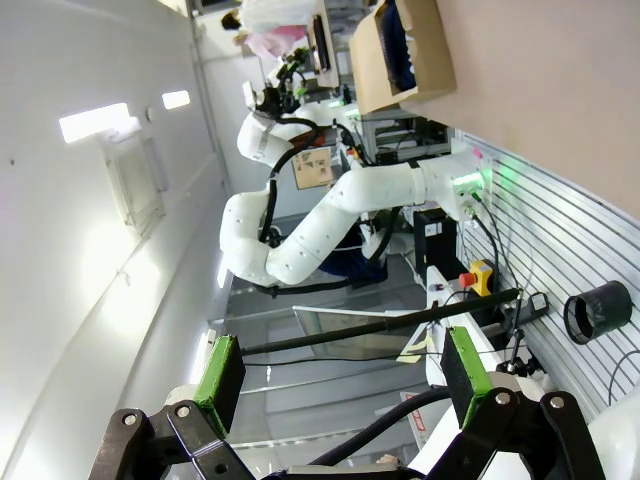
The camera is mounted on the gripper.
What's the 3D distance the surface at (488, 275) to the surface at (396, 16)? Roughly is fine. Roughly 69 centimetres in a straight line.
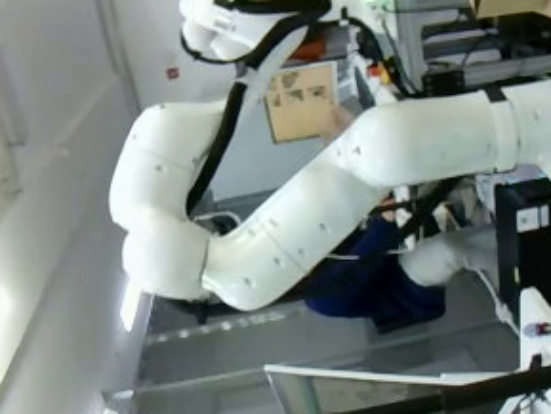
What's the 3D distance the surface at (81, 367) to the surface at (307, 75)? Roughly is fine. Roughly 214 centimetres in a straight line.
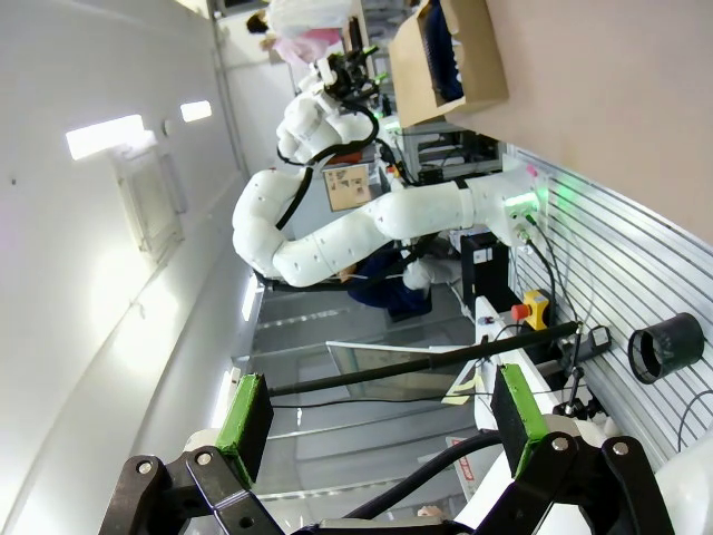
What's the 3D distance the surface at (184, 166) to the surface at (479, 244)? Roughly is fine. Roughly 298 centimetres in a straight line.
